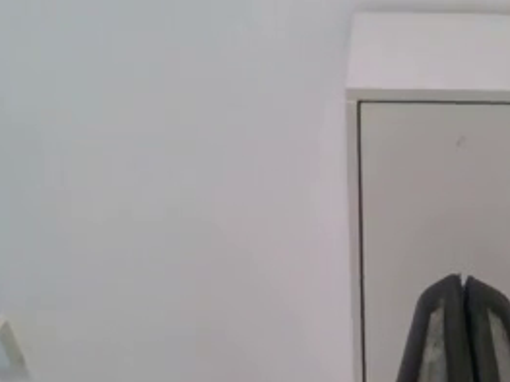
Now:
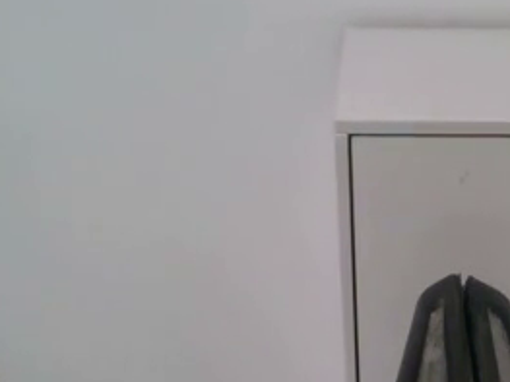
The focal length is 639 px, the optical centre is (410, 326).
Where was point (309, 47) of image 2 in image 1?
[320, 31]
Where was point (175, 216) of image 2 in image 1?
[193, 189]
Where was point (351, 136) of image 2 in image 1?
[360, 103]
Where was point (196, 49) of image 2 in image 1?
[216, 32]
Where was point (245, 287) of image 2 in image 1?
[257, 259]
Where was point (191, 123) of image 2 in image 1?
[210, 101]
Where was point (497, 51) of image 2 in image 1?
[492, 33]
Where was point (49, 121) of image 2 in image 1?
[79, 98]
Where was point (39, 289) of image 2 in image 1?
[65, 259]
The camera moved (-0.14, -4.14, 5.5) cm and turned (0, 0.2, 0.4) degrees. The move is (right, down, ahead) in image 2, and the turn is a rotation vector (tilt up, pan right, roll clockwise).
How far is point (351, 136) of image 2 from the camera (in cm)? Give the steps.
Same point in image 1: (360, 103)
Lens distortion: small
Without the rotation = (360, 103) rotated by (0, -0.2, -0.4) degrees = (356, 103)
Parallax in y = 103 - 136 = -33 px
Pixels from centre = 103 - 326 = -223 px
Depth = (focal length × move down - pixels from centre × move ahead) / parallax = (639 × (-4.14) - (-223) × 5.5) / (-33) = (-2645.46 - (-1226.5)) / (-33) = -1418.96 / (-33) = 43.0 cm
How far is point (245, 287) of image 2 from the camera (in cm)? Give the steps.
Same point in image 1: (257, 259)
Lens distortion: small
Without the rotation = (257, 259) rotated by (0, -0.2, -0.4) degrees = (254, 260)
Parallax in y = 260 - 287 = -27 px
Pixels from centre = 260 - 326 = -66 px
Depth = (focal length × move down - pixels from centre × move ahead) / parallax = (639 × (-4.14) - (-66) × 5.5) / (-27) = (-2645.46 - (-363)) / (-27) = -2282.46 / (-27) = 84.5 cm
